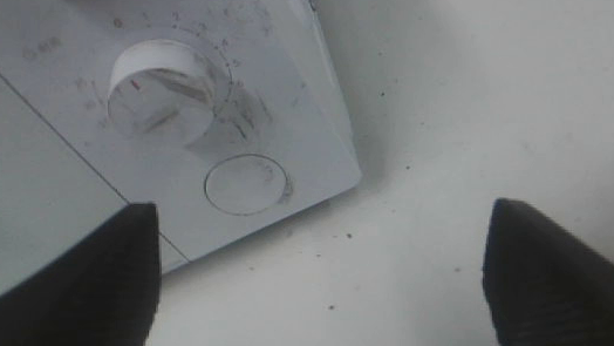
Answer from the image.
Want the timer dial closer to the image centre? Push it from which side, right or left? left
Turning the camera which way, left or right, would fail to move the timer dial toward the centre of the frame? right
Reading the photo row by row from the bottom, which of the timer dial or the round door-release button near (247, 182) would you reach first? the round door-release button
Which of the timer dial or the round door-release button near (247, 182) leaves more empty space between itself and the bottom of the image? the timer dial
